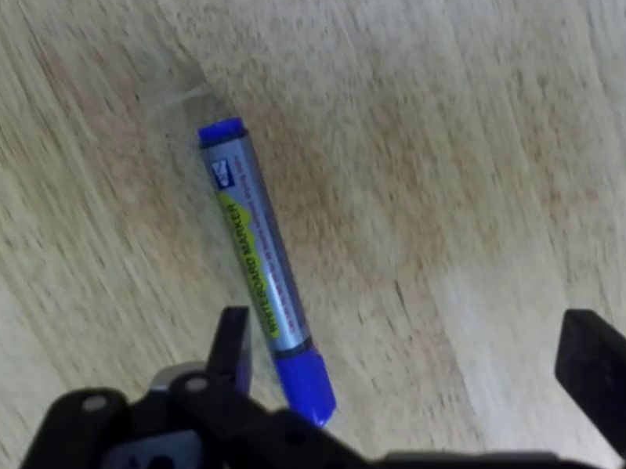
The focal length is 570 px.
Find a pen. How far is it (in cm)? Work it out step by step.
Location: (265, 260)
Endpoints: (247, 281), (290, 267)
Size in the image = √((290 - 247)² + (281 - 267)²) = 45 px
Physical size ≈ 1.7 cm
Depth = focal length · physical size / size in the image = 570 · 1.7 / 45 = 21.5 cm
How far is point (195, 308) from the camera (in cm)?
24.1
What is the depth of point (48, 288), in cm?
24.0
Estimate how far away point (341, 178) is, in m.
0.224
